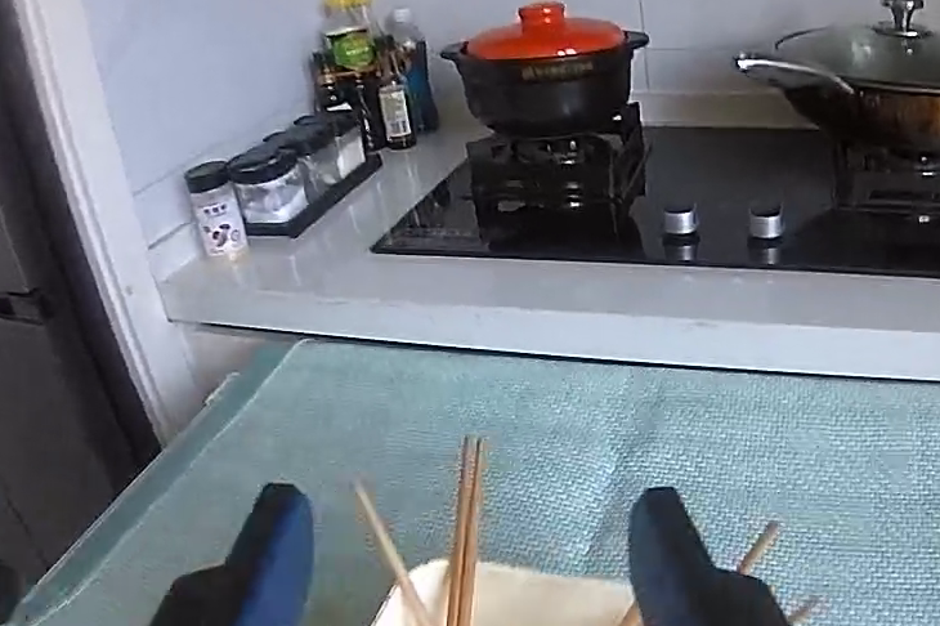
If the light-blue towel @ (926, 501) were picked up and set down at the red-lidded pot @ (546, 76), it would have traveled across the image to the left.
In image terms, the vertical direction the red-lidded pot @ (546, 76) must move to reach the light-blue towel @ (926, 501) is down.
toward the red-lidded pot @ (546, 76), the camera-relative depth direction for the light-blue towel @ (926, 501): farther
